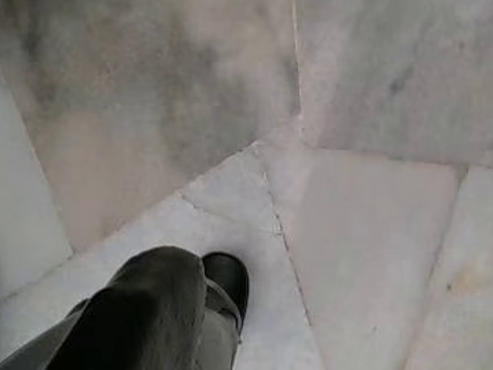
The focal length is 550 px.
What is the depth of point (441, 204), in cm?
62.3
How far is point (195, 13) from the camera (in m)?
0.602
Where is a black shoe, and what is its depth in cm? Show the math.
Location: (224, 267)
Edges: (211, 253), (247, 298)
Apparent size = sqrt((247 - 211)**2 + (298 - 253)**2) = 58 px
Actual size ~ 6.2 cm
Distance = focal length * actual size / apparent size = 550 * 6.2 / 58 = 58.8 cm
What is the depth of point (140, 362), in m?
0.066
